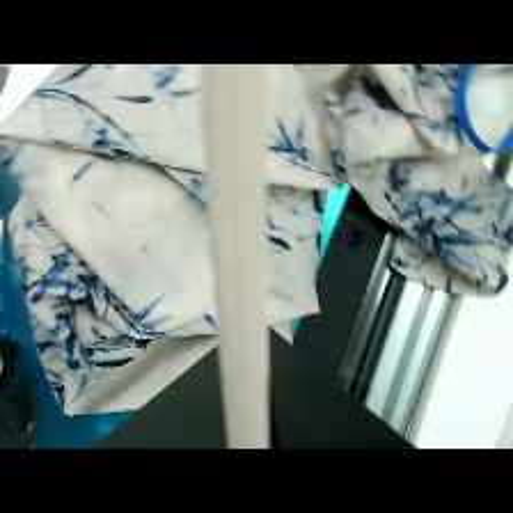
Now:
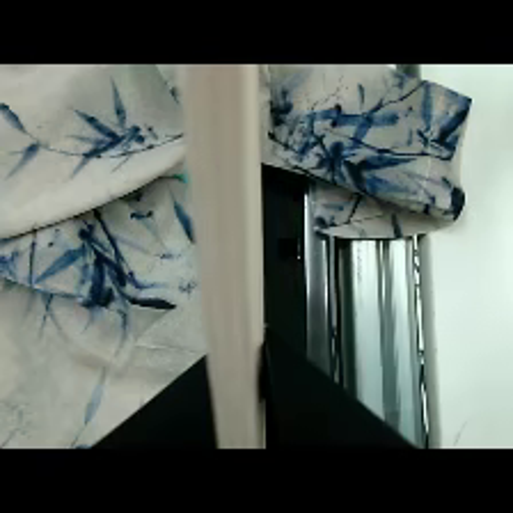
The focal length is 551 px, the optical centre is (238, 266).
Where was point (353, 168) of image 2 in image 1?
[437, 239]
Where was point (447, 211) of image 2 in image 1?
[491, 287]
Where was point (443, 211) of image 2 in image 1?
[488, 287]
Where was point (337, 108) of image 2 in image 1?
[442, 191]
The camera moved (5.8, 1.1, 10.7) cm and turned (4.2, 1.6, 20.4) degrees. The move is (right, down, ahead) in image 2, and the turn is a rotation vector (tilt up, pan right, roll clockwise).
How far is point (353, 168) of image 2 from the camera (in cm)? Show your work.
In image 1: (437, 239)
Lens distortion: small
Without the rotation = (437, 239) rotated by (-4.2, -1.6, -20.4) degrees = (405, 215)
Disparity in x = 405 − 353 = 52 px
Pixels from centre = 405 − 238 = 167 px
Depth = (focal length × move right − pixels from centre × move ahead) ÷ disparity = (551 × 5.8 − 167 × 10.7) ÷ 52 = (3195.8 − 1786.9) ÷ 52 = 1408.9 ÷ 52 = 27.1 cm
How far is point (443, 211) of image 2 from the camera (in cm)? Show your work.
In image 1: (488, 287)
Lens distortion: small
Without the rotation = (488, 287) rotated by (-4.2, -1.6, -20.4) degrees = (469, 241)
Disparity in y = 241 − 211 = 30 px
Pixels from centre = 241 − 266 = -25 px
Depth = (focal length × move down − pixels from centre × move ahead) ÷ disparity = (551 × 1.1 − (-25) × 10.7) ÷ 30 = (606.1 − (-267.5)) ÷ 30 = 873.6 ÷ 30 = 29.1 cm
